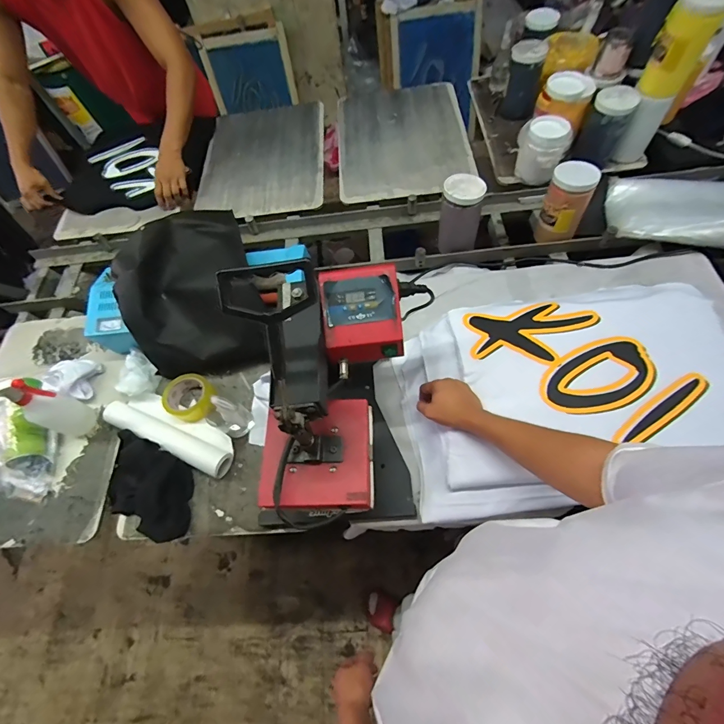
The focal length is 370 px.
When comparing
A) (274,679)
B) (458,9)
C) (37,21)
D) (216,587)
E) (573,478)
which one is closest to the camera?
(573,478)

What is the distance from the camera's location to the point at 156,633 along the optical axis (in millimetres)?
1334

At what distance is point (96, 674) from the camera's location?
129.0 cm

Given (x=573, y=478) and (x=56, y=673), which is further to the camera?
(x=56, y=673)

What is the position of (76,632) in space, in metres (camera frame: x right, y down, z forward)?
(-1.039, 0.982, 1.359)

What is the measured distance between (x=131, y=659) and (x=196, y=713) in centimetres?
29.9

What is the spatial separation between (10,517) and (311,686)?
1.024 metres

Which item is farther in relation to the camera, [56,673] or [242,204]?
[56,673]

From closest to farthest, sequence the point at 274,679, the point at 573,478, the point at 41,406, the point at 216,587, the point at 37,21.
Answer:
the point at 573,478 → the point at 41,406 → the point at 37,21 → the point at 274,679 → the point at 216,587

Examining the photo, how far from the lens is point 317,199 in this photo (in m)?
1.123

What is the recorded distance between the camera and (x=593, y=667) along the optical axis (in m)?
0.206

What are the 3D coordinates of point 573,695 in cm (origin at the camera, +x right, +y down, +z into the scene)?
(11.6, 18.3, 20.6)

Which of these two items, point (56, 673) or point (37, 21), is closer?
point (37, 21)

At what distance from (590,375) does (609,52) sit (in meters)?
0.802

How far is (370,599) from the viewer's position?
1.276 m

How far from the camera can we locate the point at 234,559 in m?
1.397

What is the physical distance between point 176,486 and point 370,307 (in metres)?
0.525

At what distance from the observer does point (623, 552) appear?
0.791 ft

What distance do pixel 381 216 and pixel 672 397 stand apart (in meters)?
0.793

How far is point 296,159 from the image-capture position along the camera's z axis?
121.0cm

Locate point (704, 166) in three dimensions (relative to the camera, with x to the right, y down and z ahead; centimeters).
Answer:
(88.6, -50.5, 96.9)

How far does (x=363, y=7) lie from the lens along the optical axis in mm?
2145

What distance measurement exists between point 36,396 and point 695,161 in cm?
164.7
